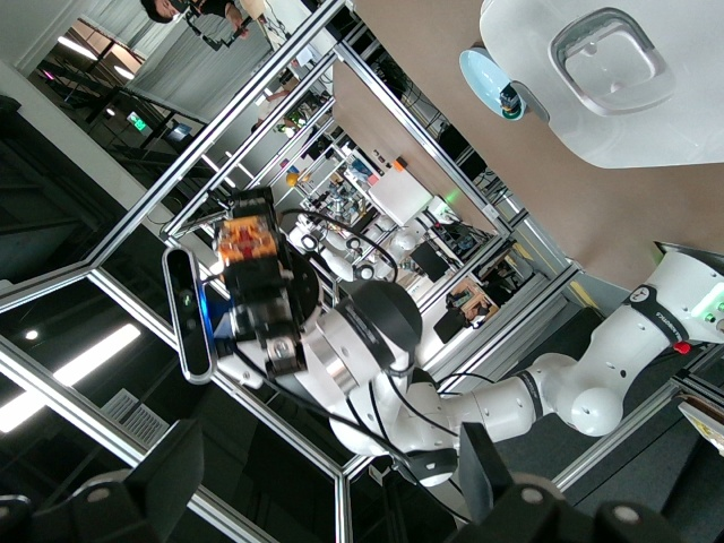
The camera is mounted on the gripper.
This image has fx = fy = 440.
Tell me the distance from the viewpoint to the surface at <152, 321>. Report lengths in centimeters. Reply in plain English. The surface at <152, 321> appears at a camera distance of 143.1 centimeters.
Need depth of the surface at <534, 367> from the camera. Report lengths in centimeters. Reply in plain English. In camera coordinates, the surface at <534, 367> has a depth of 88.7 centimeters.
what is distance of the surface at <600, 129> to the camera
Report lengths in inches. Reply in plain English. From the lens, the surface at <600, 129> is about 17.5 inches away.
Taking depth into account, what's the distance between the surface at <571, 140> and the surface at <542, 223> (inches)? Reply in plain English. The vector from the surface at <571, 140> to the surface at <542, 223> has a length of 39.8 inches.
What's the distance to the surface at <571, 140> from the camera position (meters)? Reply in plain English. In this image, the depth of the surface at <571, 140> is roughly 0.505 meters.
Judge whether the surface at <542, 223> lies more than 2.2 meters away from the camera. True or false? false
